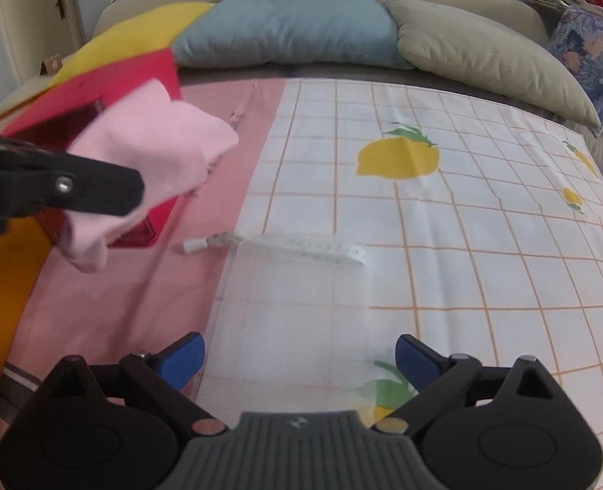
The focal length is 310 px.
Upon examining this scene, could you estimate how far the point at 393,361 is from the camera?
148 mm

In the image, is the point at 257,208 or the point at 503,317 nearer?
the point at 503,317

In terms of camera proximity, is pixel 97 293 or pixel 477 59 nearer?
pixel 97 293

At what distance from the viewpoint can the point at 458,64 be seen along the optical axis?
0.394 meters

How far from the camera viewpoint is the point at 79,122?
13.8cm

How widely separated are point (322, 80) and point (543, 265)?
0.360 metres

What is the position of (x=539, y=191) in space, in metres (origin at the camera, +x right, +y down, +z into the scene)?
(0.240, -0.058, 0.246)

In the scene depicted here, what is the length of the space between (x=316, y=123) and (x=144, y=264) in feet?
0.745

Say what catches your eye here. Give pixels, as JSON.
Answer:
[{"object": "flat white mesh pouch", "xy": [293, 307]}]

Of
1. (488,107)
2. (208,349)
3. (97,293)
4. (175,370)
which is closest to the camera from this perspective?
(175,370)

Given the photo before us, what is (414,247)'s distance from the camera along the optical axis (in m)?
0.200

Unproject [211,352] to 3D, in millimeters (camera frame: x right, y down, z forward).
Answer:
(-48, 56, 155)

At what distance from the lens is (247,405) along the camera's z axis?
5.33 inches

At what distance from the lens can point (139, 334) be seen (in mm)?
161

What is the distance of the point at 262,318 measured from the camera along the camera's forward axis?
0.168 meters

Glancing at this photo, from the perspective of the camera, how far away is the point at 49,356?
14.7 cm

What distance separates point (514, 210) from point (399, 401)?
0.197 metres
